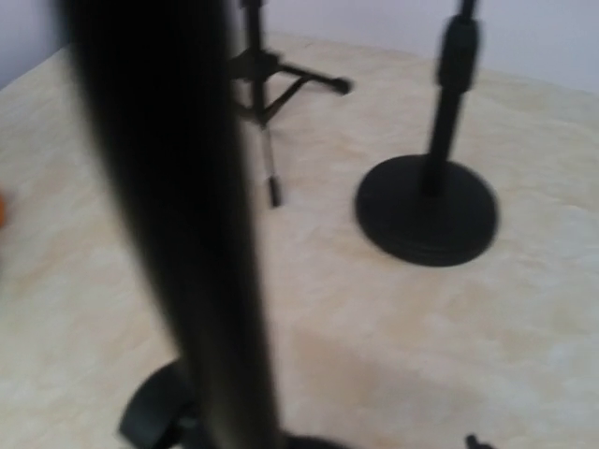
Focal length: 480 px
**Question:** How much distance separates the camera from the surface at <395, 181>?
**Answer:** About 362mm from the camera.

**Question:** Which one's further back, the surface at <442, 189> or the surface at <491, 99>?
**Answer:** It would be the surface at <491, 99>.

**Question:** For the surface at <310, 96> and the surface at <539, 416>, which is farther from the camera?
**Answer:** The surface at <310, 96> is more distant.

**Question:** Where along the depth axis is the surface at <65, 161>, counting from the camera?
**Answer:** The surface at <65, 161> sits about 422mm away.

**Question:** If I'm looking through this camera, how far away is the surface at <321, 50>?
**Answer:** The surface at <321, 50> sits about 562mm away.

